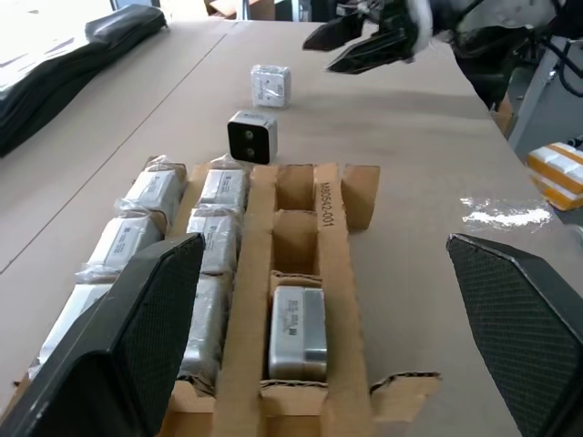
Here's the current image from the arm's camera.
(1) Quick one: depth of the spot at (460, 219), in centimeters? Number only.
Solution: 27.0
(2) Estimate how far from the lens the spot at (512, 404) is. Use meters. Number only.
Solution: 0.073
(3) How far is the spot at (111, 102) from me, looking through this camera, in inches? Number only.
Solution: 16.7
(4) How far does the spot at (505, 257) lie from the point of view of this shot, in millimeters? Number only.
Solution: 77
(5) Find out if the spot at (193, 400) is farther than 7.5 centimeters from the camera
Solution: yes
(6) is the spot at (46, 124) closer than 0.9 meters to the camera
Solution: yes
